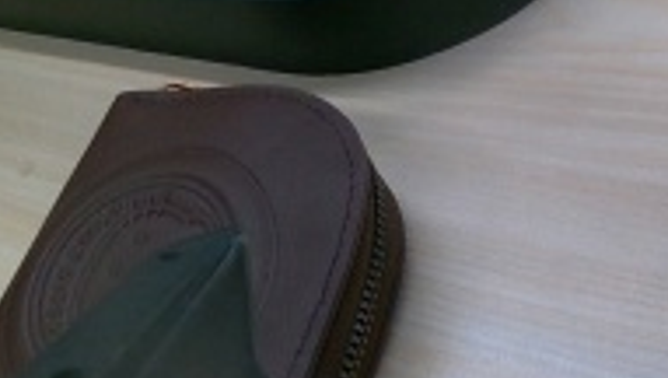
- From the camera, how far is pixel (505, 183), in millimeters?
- 182 millimeters.
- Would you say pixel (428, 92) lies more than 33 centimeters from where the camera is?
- No.
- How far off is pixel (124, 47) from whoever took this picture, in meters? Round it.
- 0.28 meters.
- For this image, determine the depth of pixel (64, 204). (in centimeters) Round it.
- 19 centimeters.
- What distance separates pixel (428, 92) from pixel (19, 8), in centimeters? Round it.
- 16 centimeters.
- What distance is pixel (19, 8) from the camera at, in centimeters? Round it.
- 29 centimeters.
